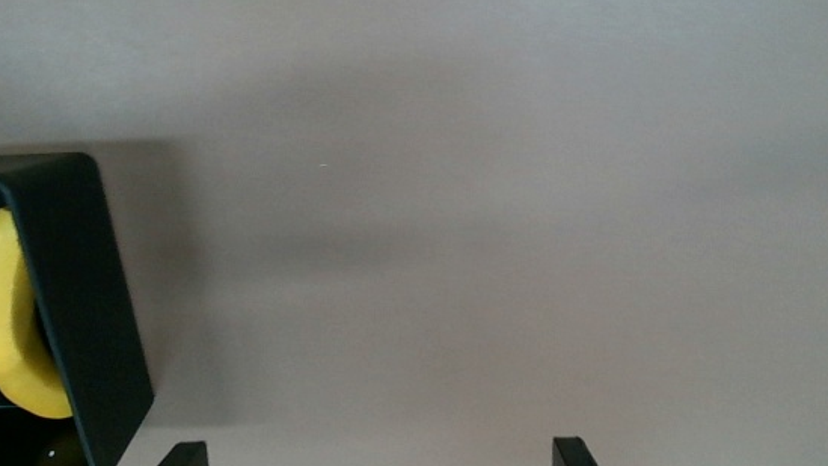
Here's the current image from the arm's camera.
**Question:** is the robot hand on the right or left of the banana in this shot?
**Answer:** right

**Question:** Looking at the image, is the box seen at (77, 311) to the left or to the right of the gripper's fingertips?
**Answer:** left

